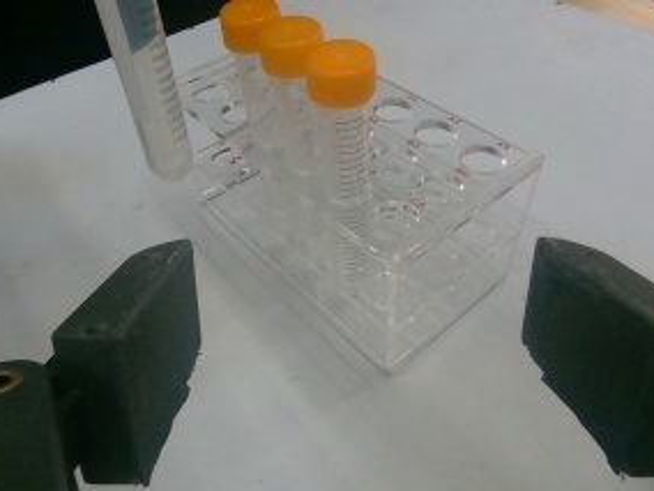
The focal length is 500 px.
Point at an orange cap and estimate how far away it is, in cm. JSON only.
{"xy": [291, 38], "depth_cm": 15.4}
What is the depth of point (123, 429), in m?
0.07
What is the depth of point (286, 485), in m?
0.19
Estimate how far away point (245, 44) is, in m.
0.17
